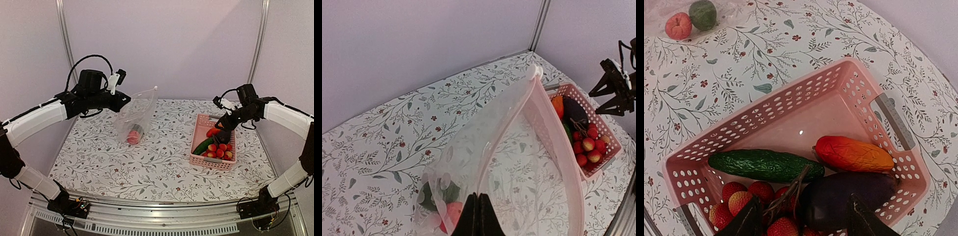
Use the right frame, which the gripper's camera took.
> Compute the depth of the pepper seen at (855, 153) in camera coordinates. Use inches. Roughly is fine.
about 8 in
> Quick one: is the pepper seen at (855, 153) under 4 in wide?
yes
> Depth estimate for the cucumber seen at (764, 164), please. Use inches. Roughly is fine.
about 8 in
